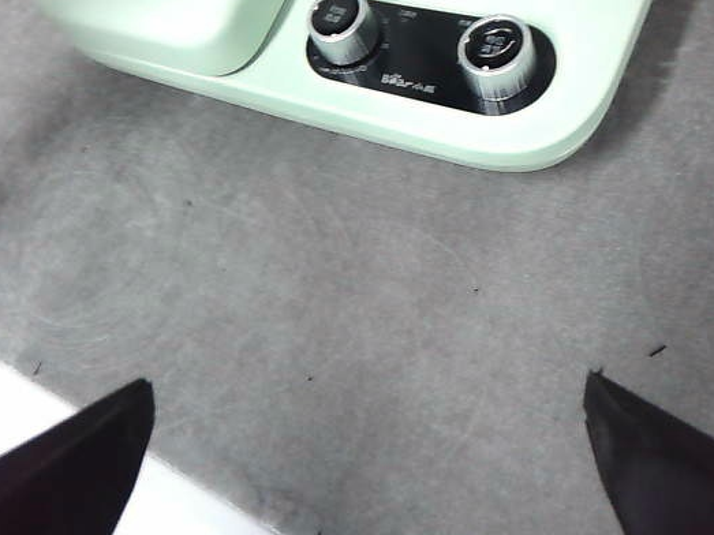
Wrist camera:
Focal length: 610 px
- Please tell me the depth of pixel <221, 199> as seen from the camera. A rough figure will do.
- ~39 centimetres
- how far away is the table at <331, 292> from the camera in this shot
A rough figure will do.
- ~35 centimetres
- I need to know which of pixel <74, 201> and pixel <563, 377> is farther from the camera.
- pixel <74, 201>
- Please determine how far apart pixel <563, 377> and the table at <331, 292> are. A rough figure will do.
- ~13 centimetres
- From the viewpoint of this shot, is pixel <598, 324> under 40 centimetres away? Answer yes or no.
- yes
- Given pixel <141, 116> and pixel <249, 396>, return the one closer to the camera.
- pixel <249, 396>
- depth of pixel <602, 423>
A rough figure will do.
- ~11 centimetres
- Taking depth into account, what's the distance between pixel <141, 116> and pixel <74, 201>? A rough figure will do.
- ~8 centimetres
